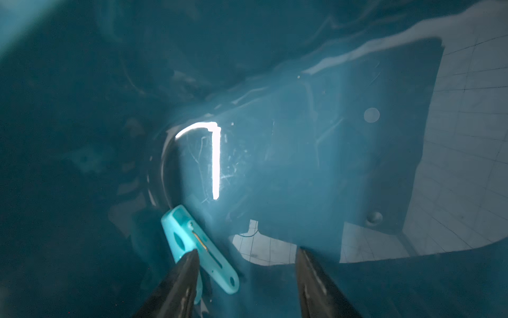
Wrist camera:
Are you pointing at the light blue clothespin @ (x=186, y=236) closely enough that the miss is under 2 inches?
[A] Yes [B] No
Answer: [A]
